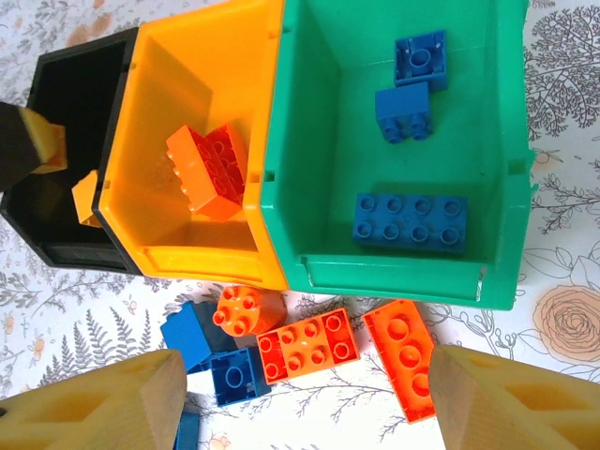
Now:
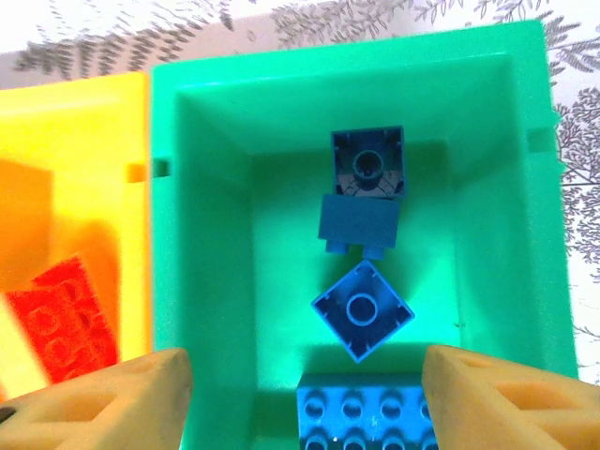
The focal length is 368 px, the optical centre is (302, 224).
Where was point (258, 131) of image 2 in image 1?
[346, 36]
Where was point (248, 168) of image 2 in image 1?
[339, 75]
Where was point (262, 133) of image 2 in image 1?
[348, 38]
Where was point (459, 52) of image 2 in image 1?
out of view
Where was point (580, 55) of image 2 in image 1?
out of view
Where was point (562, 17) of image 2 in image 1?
out of view
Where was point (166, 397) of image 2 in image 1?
on the gripper
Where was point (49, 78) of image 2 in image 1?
hidden
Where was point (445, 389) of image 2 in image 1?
on the gripper
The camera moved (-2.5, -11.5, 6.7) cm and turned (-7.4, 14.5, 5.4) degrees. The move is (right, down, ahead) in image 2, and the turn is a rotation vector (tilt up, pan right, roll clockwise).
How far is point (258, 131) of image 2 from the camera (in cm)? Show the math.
Match in image 1: (346, 36)
Lens distortion: small
Without the rotation = (346, 36) rotated by (7.4, -14.5, -5.4) degrees = (230, -30)
Disparity in y = -30 - 131 = -161 px
Pixels from centre = -30 - 224 = -254 px
Depth = (focal length * move down - pixels from centre * move ahead) / disparity = (368 * (-11.5) - (-254) * 6.7) / (-161) = (-4232 - (-1701.8)) / (-161) = -2530.2 / (-161) = 15.7 cm
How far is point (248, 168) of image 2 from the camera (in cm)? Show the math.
Match in image 1: (339, 75)
Lens distortion: small
Without the rotation = (339, 75) rotated by (7.4, -14.5, -5.4) degrees = (227, 15)
Disparity in y = 15 - 168 = -153 px
Pixels from centre = 15 - 224 = -209 px
Depth = (focal length * move down - pixels from centre * move ahead) / disparity = (368 * (-11.5) - (-209) * 6.7) / (-153) = (-4232 - (-1400.3)) / (-153) = -2831.7 / (-153) = 18.5 cm
